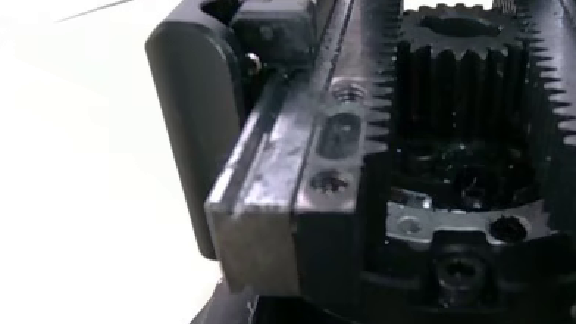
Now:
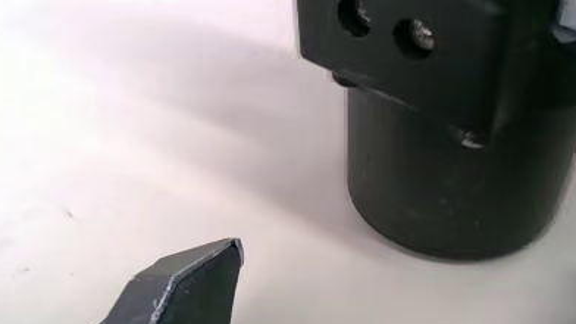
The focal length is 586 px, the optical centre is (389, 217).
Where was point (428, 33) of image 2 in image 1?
moved
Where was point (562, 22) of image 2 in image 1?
moved
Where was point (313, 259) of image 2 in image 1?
out of view
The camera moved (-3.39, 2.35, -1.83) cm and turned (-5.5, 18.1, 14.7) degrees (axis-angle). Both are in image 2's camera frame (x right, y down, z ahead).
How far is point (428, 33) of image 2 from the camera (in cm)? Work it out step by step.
In image 1: it moved, so can't triangulate
Depth ≈ 7.4 cm
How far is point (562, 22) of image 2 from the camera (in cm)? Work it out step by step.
In image 1: it moved, so can't triangulate
Depth ≈ 7.3 cm
